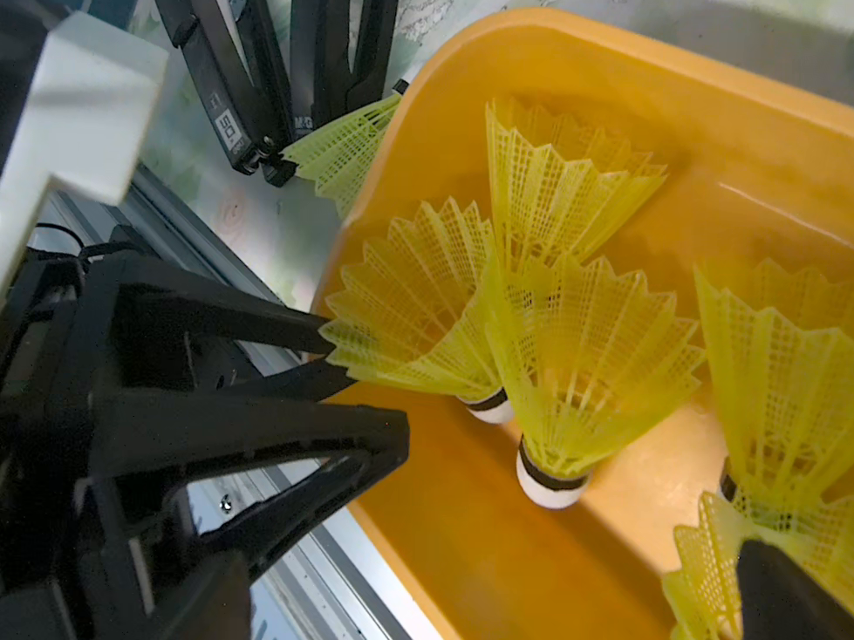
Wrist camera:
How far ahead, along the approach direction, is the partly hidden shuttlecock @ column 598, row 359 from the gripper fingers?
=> 8.3 cm
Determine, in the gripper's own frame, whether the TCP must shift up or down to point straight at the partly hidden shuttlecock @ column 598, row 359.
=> Down
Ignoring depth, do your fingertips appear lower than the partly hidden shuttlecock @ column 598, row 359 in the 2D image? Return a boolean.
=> True
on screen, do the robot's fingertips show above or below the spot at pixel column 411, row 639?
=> Above
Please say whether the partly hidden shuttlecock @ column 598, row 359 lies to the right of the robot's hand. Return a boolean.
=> True
